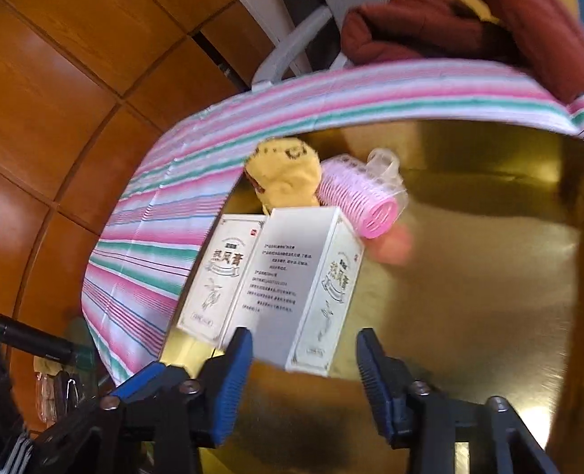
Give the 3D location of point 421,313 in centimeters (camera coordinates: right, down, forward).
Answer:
(7.7, 4.5, 14.7)

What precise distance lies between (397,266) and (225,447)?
188 mm

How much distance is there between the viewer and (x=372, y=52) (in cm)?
29.1

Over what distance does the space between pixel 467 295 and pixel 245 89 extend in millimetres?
1140

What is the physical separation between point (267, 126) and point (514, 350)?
35.7cm

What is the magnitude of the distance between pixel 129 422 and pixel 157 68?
98.5 cm

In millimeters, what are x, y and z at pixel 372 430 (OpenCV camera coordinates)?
(46, 111, 126)

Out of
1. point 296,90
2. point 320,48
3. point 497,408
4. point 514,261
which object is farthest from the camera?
point 320,48

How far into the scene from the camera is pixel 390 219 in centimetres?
17.6

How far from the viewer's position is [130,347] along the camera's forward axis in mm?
288

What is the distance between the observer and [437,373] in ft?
0.409

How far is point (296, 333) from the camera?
5.04 inches

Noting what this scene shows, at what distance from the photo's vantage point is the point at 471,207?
15.8 cm

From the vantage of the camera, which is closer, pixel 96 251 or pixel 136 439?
pixel 136 439

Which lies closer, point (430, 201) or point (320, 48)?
point (430, 201)

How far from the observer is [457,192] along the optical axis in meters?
0.169

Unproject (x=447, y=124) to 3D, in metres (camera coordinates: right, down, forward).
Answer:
(0.098, -0.075, 0.147)

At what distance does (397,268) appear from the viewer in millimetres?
169

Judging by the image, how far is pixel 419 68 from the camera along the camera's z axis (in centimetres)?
26.0

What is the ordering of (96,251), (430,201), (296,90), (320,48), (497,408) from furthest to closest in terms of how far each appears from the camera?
(320,48) → (96,251) → (296,90) → (430,201) → (497,408)

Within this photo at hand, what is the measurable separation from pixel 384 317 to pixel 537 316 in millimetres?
98

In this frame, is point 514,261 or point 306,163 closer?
point 514,261

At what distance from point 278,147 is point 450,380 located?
0.188 m
